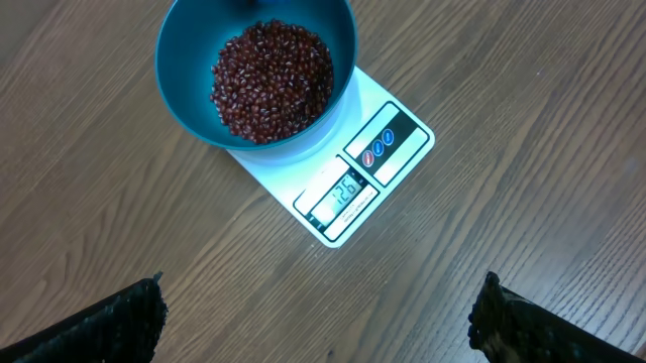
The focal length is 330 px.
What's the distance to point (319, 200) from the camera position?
0.320 meters or so.
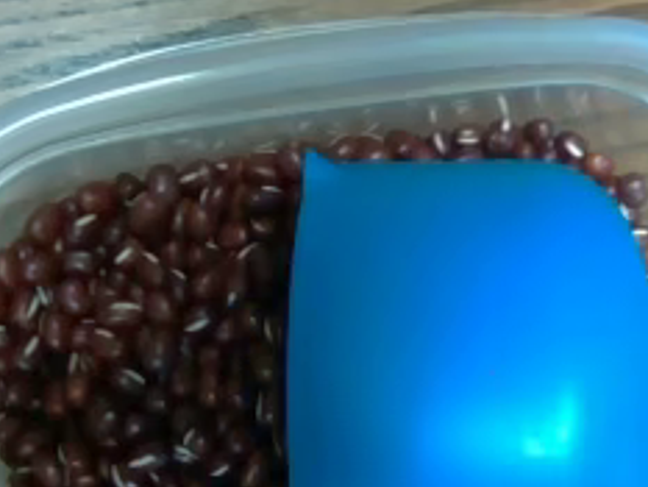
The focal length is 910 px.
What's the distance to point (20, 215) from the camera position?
0.160 meters or so.
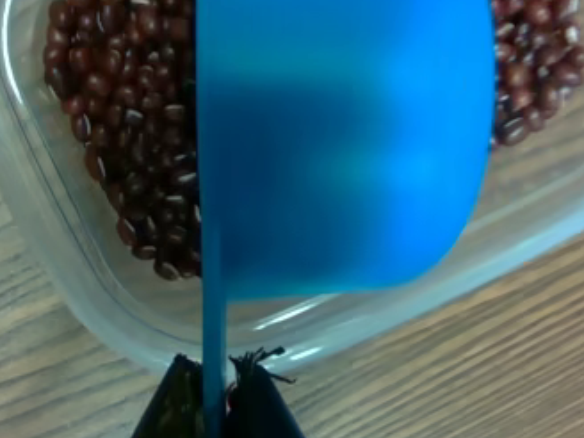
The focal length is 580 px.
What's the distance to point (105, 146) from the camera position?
0.143 meters or so.
